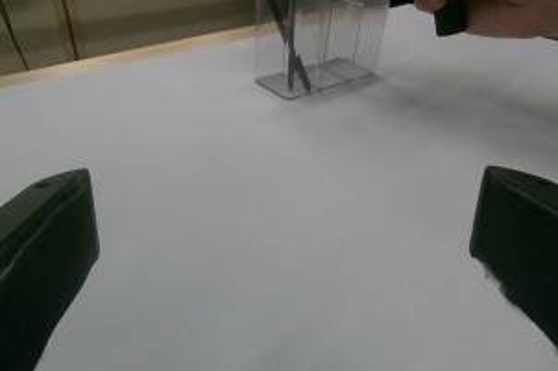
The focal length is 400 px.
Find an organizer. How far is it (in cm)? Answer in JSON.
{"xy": [331, 10], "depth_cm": 35.5}
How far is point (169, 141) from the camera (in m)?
0.32
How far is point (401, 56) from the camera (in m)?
0.49
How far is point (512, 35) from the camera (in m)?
0.34
